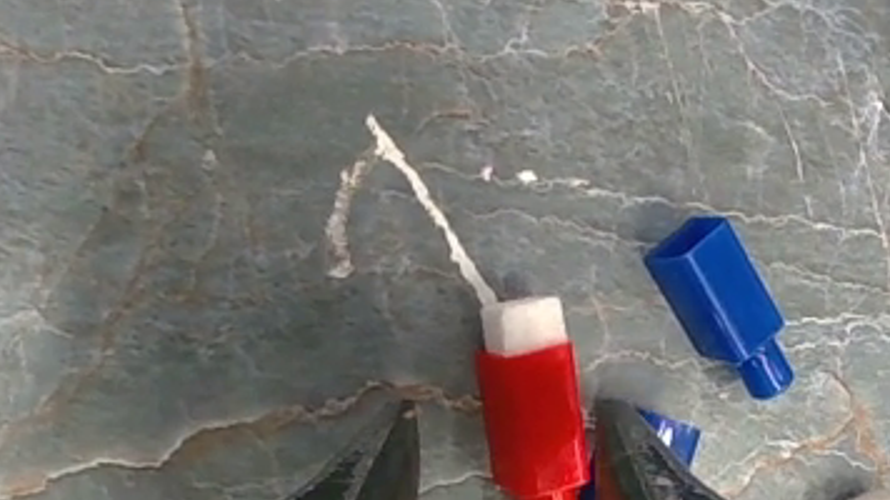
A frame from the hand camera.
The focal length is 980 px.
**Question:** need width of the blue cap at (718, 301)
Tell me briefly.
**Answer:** Close to 0.016 metres.

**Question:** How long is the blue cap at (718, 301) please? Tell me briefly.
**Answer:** 0.034 metres end to end.

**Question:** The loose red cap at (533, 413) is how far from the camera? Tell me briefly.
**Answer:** Maybe 0.151 metres.

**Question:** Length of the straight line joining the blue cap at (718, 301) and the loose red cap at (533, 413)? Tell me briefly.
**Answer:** Estimated: 0.038 metres.

